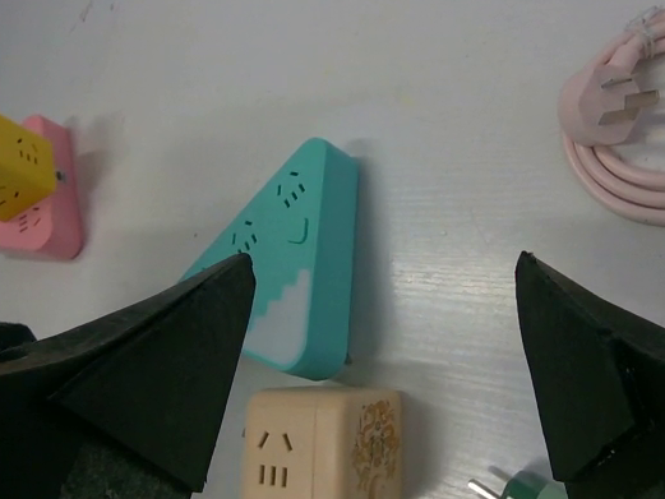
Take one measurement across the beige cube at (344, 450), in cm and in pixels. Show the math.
Physical span: about 7.3 cm
Edge pixels: (245, 450), (401, 450)
Span in pixels = 401 - 245 = 156 px
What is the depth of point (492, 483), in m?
0.231
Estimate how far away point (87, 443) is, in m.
0.073
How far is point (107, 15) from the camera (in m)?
0.519
